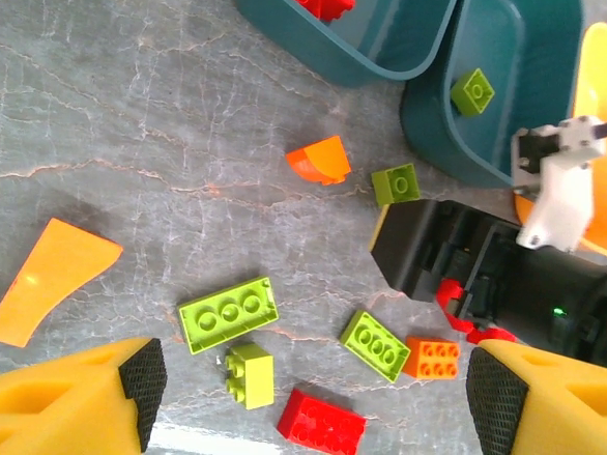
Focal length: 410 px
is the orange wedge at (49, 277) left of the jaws Yes.
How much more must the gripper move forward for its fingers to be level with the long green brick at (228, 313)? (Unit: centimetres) About 14.9 cm.
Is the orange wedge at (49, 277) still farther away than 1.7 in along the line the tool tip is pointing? Yes.
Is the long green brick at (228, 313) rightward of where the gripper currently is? No.
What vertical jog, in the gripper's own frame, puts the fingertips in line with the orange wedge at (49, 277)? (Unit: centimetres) Down 5.0 cm.
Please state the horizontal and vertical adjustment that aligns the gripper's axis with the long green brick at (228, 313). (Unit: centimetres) Left 6.0 cm, down 11.4 cm.
